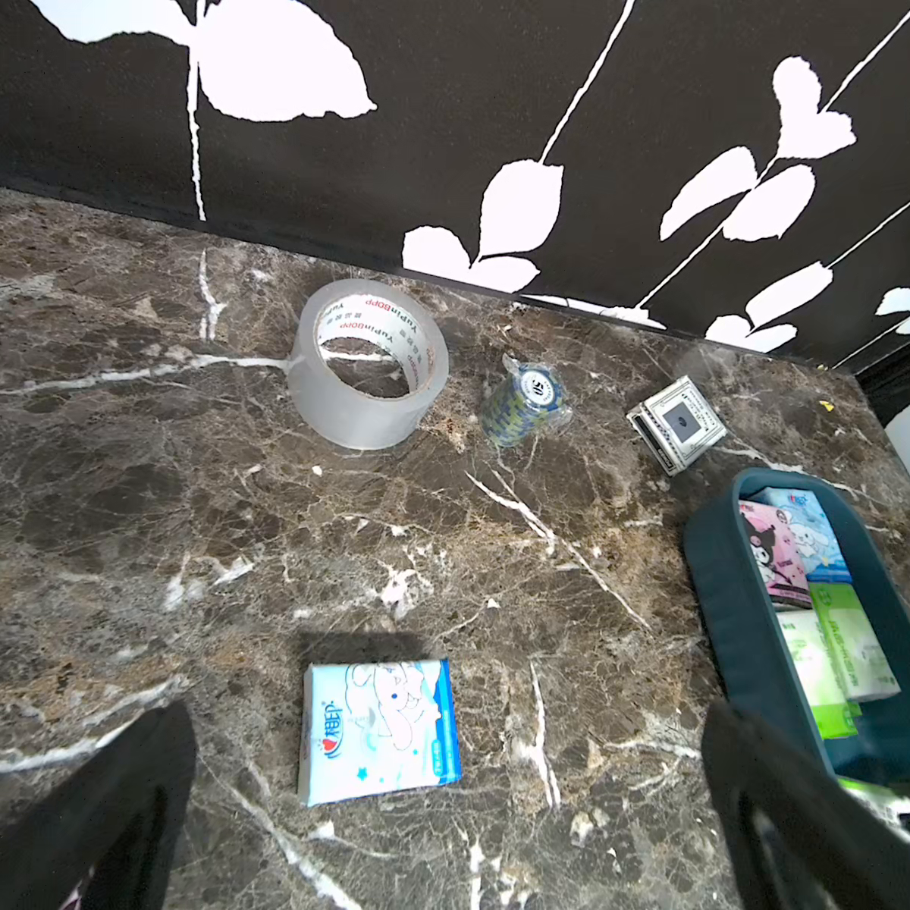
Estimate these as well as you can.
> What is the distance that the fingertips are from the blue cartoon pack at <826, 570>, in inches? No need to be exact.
16
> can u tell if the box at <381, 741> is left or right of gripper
left
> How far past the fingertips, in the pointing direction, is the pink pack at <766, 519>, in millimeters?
257
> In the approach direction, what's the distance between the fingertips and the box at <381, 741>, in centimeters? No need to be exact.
9
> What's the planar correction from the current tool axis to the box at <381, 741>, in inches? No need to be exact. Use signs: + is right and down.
-1, 5
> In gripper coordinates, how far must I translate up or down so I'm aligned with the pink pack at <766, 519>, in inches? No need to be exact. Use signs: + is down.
5
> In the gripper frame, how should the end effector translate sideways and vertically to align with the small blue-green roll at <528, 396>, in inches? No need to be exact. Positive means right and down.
2, 2
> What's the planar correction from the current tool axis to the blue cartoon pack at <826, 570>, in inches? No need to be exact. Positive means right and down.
11, 7
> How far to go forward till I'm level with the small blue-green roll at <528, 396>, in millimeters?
266
